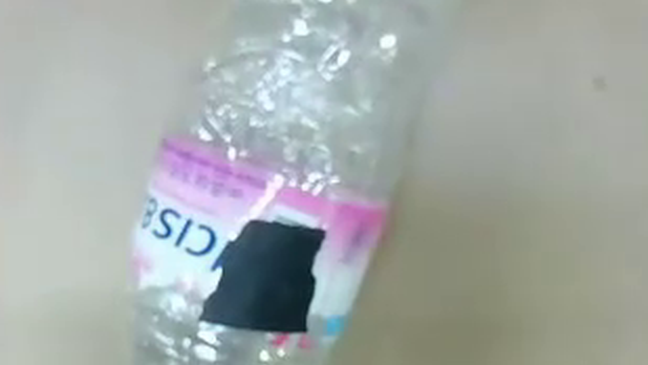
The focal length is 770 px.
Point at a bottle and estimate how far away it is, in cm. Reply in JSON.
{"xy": [282, 179], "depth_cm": 15.8}
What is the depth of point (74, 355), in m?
0.223
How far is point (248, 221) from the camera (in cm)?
15.8
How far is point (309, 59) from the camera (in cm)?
16.0
